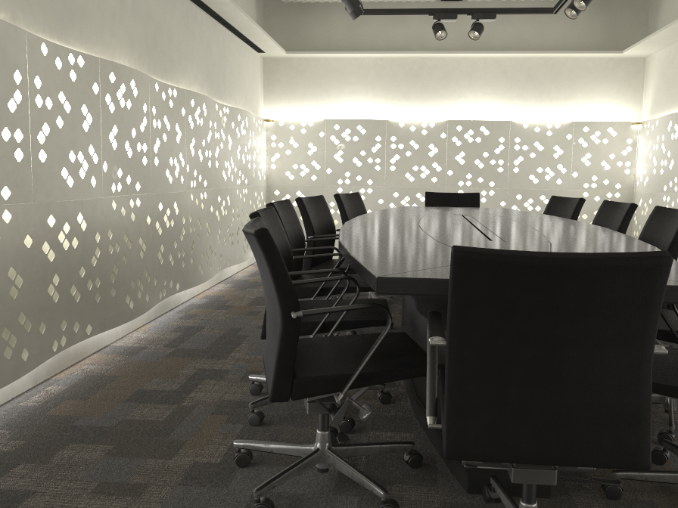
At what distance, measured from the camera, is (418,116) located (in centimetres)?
664

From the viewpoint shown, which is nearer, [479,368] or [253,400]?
[479,368]

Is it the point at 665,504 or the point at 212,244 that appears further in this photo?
the point at 212,244

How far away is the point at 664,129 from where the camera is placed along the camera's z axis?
5617 millimetres

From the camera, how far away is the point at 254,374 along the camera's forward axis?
2969mm

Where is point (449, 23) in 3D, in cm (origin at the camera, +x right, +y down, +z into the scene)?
(108, -225, 650)

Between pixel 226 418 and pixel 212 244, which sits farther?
pixel 212 244

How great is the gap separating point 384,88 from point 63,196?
4373mm

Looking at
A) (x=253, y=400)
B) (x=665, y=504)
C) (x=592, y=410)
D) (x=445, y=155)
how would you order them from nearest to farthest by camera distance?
(x=592, y=410) < (x=665, y=504) < (x=253, y=400) < (x=445, y=155)

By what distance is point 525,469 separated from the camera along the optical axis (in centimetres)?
147

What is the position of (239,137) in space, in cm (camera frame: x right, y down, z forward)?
(-84, -98, 566)

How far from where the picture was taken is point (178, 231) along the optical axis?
4.24 m

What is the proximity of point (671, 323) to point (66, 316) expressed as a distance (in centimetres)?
242

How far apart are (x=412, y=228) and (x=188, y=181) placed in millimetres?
2066

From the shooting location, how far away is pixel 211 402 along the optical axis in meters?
2.61

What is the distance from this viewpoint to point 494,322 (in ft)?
4.36

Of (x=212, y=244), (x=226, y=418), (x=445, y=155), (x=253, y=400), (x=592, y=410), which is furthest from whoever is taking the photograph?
(x=445, y=155)

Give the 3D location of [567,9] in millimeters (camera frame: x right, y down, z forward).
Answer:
(1439, -1539, 4188)

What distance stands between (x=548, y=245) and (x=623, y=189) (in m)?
4.60

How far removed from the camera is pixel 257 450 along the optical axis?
202 centimetres

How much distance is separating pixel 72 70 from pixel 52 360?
128cm

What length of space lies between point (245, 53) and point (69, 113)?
3.38 meters

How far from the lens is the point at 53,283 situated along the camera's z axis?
2.80 meters
